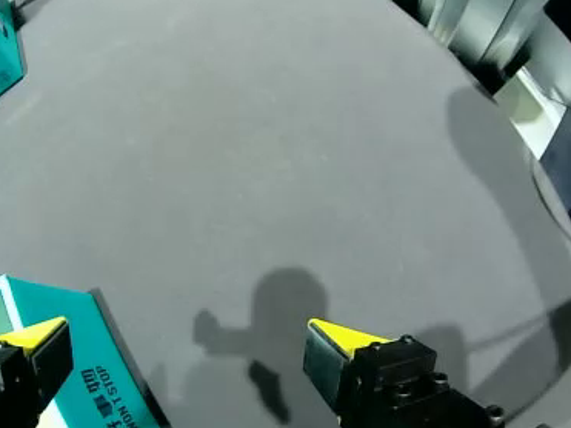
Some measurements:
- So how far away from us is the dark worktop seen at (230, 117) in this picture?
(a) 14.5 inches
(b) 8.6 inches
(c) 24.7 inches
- (a)
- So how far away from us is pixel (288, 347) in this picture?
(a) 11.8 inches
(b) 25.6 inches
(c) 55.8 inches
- (a)
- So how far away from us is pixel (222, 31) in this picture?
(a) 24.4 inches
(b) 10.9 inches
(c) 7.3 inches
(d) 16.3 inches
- (d)
